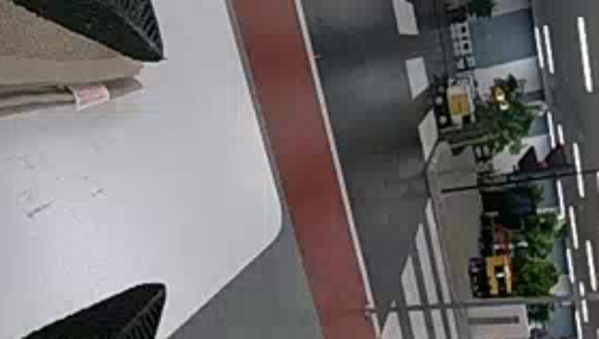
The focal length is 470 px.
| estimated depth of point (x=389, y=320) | 13 feet |
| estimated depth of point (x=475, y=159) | 31 feet |
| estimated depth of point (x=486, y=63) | 44 feet |
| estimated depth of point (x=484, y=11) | 42 feet |
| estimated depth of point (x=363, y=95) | 14 feet |
